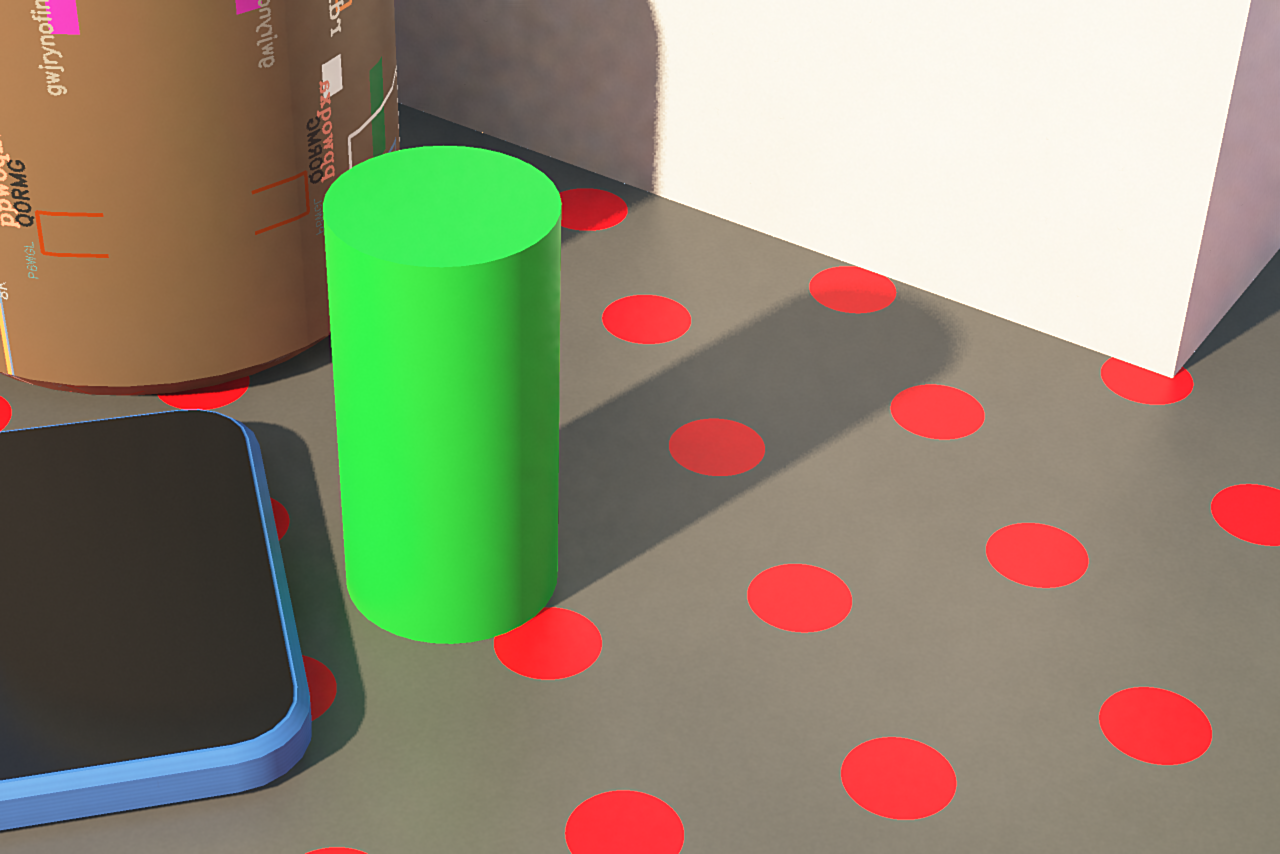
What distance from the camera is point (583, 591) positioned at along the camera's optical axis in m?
0.322

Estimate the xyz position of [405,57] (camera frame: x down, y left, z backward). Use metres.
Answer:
(-0.071, 0.045, -0.432)

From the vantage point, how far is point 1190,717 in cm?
30.5

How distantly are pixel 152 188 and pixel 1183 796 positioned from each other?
0.169m

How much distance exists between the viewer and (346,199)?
0.288 m

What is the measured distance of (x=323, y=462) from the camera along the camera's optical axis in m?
0.345

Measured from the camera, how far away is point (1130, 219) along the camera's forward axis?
0.360 meters

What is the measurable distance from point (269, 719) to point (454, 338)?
0.055 meters

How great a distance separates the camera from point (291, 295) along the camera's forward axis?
1.157 feet

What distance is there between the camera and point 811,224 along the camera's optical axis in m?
0.397

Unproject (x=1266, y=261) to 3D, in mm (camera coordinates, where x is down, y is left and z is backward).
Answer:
(-30, -112, -399)

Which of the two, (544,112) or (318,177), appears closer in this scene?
(318,177)

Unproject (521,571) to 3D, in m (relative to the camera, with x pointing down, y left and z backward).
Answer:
(0.020, 0.016, -0.310)

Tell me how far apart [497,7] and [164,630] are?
158mm

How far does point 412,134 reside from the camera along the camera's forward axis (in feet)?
1.409

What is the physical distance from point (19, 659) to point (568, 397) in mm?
103

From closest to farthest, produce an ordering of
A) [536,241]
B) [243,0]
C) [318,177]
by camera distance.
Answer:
[536,241] → [243,0] → [318,177]

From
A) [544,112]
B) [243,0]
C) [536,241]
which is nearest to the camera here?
[536,241]

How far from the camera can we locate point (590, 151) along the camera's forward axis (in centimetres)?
41.8

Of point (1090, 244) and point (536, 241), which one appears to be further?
point (1090, 244)

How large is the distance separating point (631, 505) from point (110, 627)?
8.1 cm

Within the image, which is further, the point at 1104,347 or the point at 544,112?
the point at 544,112

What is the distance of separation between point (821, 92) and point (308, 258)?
3.67 inches
